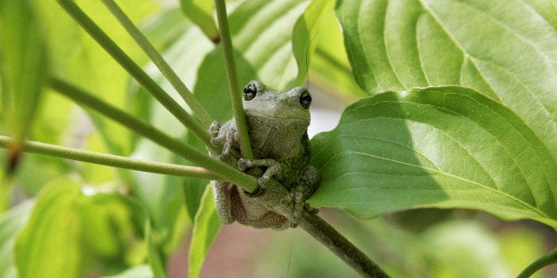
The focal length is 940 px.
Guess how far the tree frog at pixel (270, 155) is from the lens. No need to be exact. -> 0.25 m
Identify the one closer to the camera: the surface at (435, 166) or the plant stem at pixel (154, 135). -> The plant stem at pixel (154, 135)
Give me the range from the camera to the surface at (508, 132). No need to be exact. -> 0.23 m
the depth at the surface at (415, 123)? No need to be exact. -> 0.23 m
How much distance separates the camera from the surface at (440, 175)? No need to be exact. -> 0.22 m
